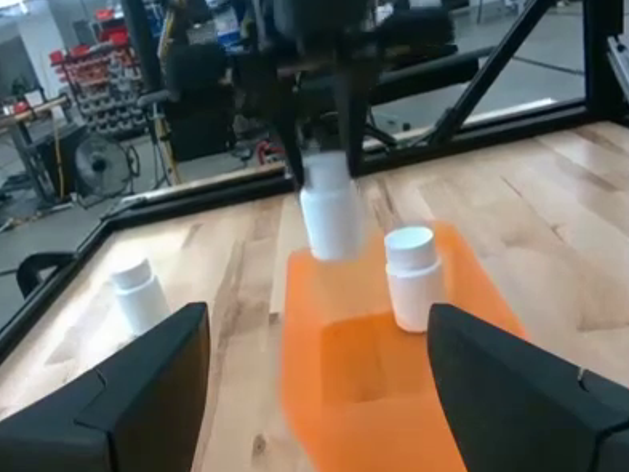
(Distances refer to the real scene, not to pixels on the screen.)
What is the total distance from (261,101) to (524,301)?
0.840 ft

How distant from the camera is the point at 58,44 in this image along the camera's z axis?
13.019 feet

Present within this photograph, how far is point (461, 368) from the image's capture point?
93 mm

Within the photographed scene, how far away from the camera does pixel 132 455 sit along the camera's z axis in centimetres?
6.1

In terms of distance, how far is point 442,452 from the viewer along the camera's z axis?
27.0 cm

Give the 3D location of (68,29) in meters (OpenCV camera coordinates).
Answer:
(-1.965, -1.646, 3.960)

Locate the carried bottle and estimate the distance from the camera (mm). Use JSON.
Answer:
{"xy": [328, 210], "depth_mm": 360}

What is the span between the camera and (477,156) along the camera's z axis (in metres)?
0.733

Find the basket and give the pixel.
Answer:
(373,407)

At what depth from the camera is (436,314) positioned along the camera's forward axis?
0.346ft

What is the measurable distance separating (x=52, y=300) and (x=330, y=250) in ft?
1.333

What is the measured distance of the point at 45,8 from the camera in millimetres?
3895

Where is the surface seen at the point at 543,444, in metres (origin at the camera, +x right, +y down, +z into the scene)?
(0.030, 0.028, 0.071)

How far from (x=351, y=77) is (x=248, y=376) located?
0.767 feet

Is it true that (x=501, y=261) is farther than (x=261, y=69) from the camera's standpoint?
Yes

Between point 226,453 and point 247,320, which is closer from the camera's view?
point 226,453

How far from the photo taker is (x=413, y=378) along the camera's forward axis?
1.177ft

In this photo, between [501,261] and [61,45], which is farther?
[61,45]

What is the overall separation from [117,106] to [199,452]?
3.856 meters
